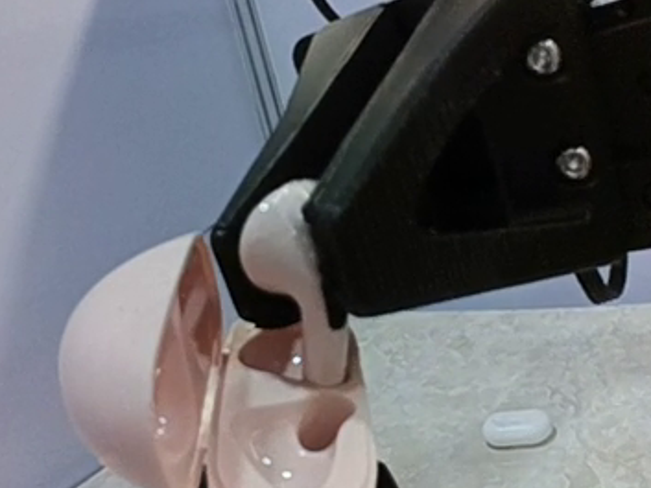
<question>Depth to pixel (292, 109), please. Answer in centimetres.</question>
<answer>That's 11.1 cm.</answer>
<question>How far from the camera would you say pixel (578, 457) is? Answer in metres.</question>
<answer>0.515 m from the camera.</answer>
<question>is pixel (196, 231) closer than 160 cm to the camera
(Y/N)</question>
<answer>Y</answer>
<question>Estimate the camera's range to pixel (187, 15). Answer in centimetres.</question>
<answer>86.6 cm from the camera.</answer>
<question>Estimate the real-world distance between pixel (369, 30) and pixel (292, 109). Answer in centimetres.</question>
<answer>Best guess: 2.8 cm.</answer>
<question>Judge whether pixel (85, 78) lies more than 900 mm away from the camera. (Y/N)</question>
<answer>N</answer>
